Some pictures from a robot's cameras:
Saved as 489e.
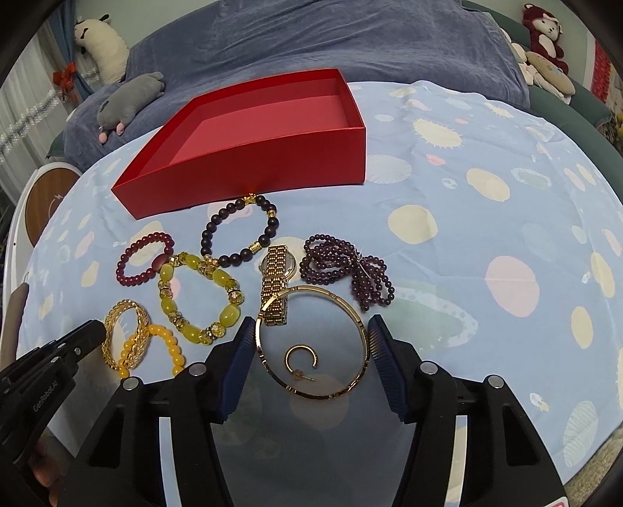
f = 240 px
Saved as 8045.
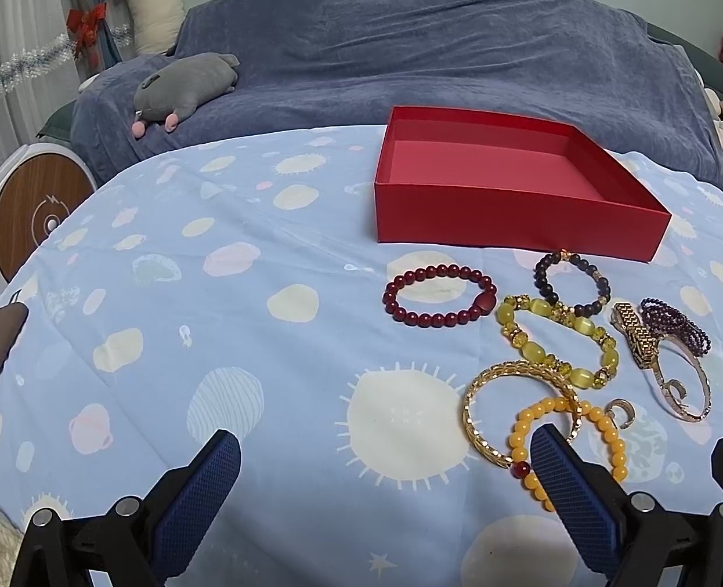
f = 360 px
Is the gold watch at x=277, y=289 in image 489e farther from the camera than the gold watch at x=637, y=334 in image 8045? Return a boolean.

False

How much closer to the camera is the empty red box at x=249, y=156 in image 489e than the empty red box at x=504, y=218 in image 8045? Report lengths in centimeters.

7.3

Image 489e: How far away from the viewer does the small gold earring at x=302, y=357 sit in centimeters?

11.9

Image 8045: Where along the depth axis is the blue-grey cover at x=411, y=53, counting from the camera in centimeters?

104.2

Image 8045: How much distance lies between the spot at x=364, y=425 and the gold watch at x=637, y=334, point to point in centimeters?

17.5

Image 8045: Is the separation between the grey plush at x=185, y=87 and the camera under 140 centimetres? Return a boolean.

True

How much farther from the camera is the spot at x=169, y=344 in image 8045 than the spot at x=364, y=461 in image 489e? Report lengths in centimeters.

12.1

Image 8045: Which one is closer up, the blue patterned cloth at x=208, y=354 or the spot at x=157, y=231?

blue patterned cloth at x=208, y=354

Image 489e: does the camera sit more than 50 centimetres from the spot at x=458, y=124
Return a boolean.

False

